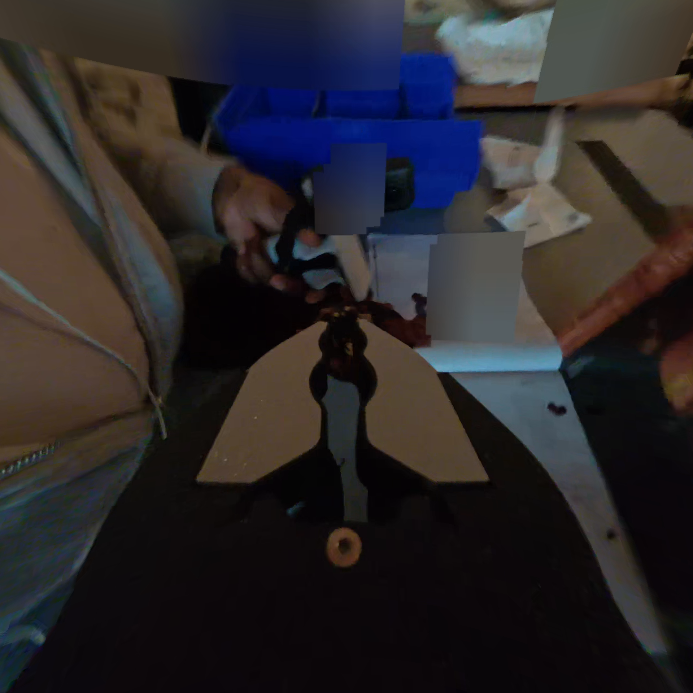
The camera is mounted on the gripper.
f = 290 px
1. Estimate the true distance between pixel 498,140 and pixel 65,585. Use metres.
That's roughly 0.692 metres.
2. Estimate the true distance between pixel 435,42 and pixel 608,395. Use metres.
That's roughly 0.772 metres.
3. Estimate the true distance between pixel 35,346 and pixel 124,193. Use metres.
That's roughly 0.113 metres.
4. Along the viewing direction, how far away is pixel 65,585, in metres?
That's 0.212 metres.
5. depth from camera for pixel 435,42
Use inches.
23.9 inches, roughly.
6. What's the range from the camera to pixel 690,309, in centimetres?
The camera is 17.3 centimetres from pixel 690,309.
